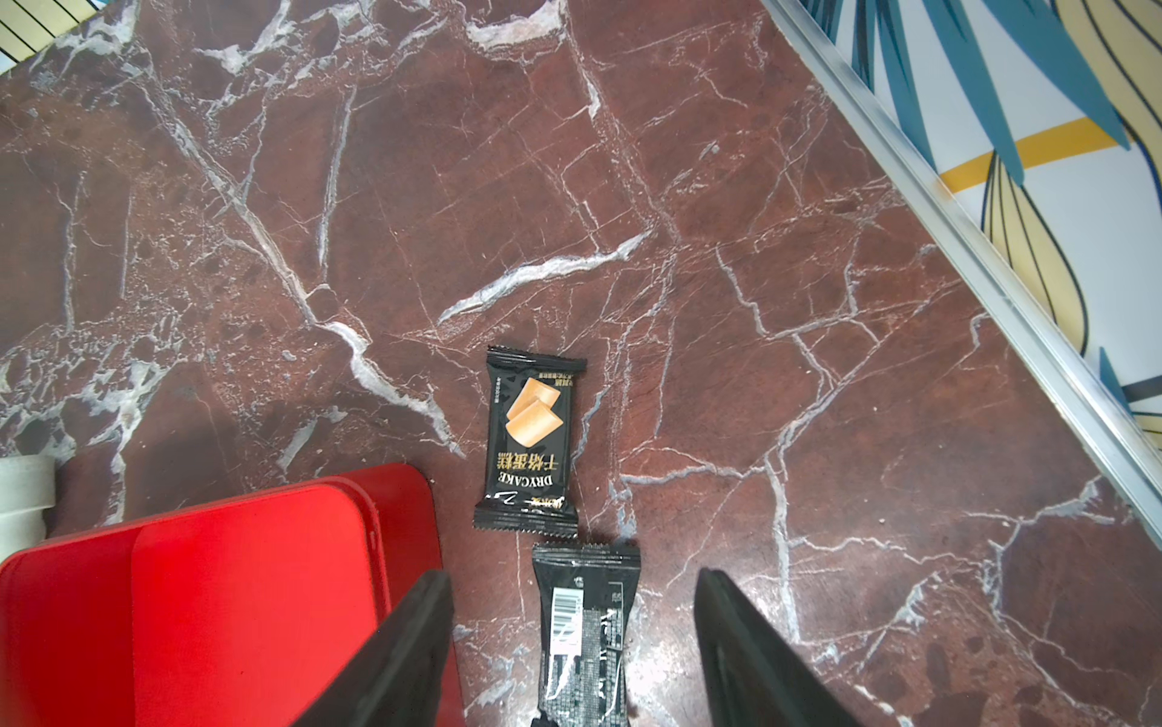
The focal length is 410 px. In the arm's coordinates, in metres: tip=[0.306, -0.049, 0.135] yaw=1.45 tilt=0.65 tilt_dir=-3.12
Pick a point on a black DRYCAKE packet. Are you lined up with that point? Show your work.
Black DRYCAKE packet: pixel (530, 410)
Where the gripper would land if lowered straight down: (598, 505)
Gap right in the image ≈ -0.034 m
Gap up in the image ≈ 0.046 m
Image right, in the arm's axes = (cos(yaw), sin(yaw)) = (cos(1.45), sin(1.45)) = (0.121, 0.993)
Image up, in the arm's axes = (-sin(yaw), cos(yaw)) = (-0.993, 0.121)
Move = gap right × image right + gap up × image up = -0.034 × (0.121, 0.993) + 0.046 × (-0.993, 0.121) = (-0.050, -0.028) m
New position = tip + move = (0.306, -0.049) + (-0.050, -0.028) = (0.256, -0.077) m
Length of the move = √((-0.050)² + (-0.028)²) = 0.057 m
Lined up (within 0.02 m)? 0.057 ≥ 0.02, so no
